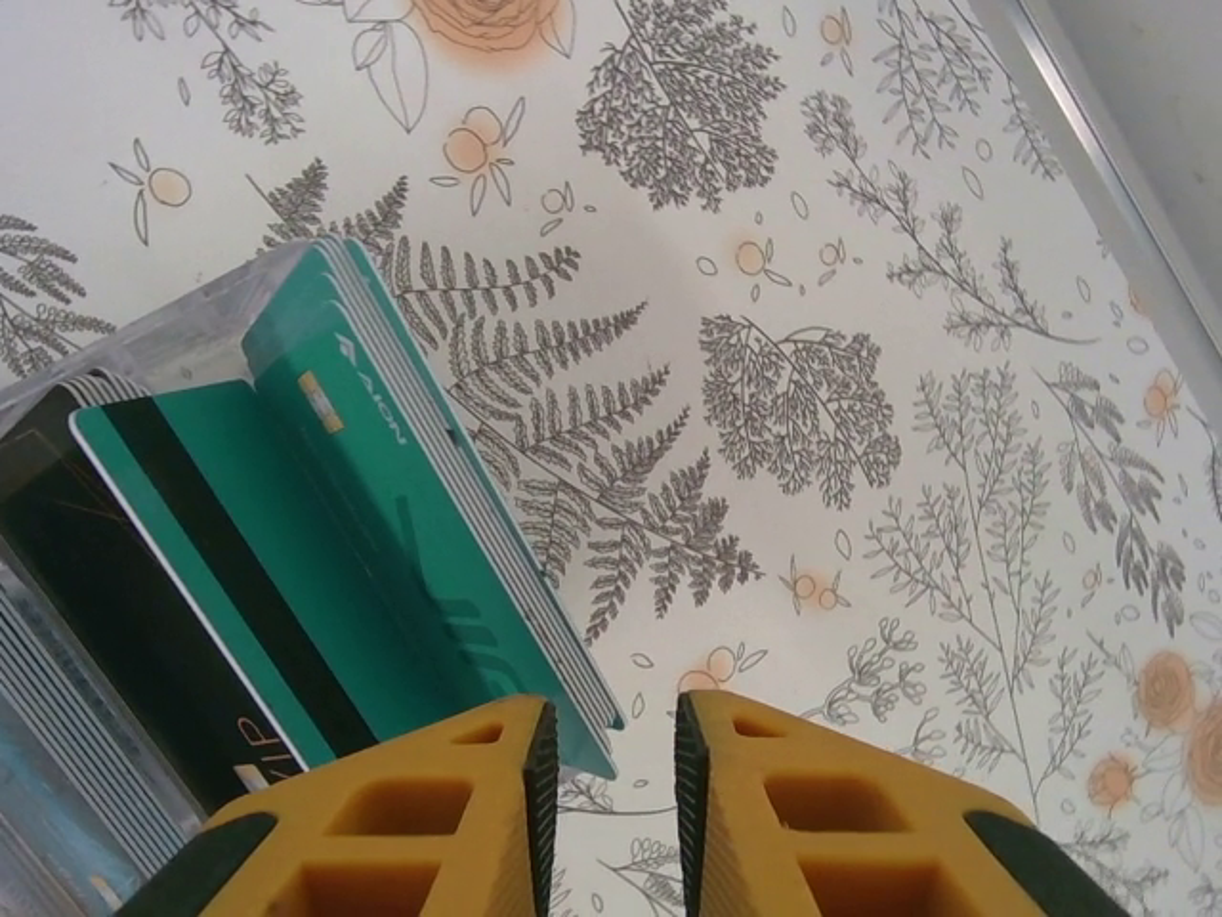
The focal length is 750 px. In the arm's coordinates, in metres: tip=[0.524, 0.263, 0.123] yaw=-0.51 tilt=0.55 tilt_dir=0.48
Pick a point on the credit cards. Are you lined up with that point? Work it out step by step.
Credit cards: at (369, 551)
Going straight down, the gripper lands at: (569, 679)
Gap right in the image ≈ -0.029 m
Gap up in the image ≈ 0.018 m
Image right, in the arm's axes = (cos(yaw), sin(yaw)) = (cos(-0.51), sin(-0.51)) = (0.873, -0.488)
Image up, in the arm's axes = (-sin(yaw), cos(yaw)) = (0.488, 0.873)
Move = gap right · image right + gap up · image up = -0.029 · (0.873, -0.488) + 0.018 · (0.488, 0.873) = (-0.017, 0.030) m
Target = tip + move = (0.524, 0.263) + (-0.017, 0.030) = (0.507, 0.293) m
Length of the move = √((-0.017)² + 0.030²) = 0.034 m
Lined up (within 0.02 m)? 0.034 ≥ 0.02, so no
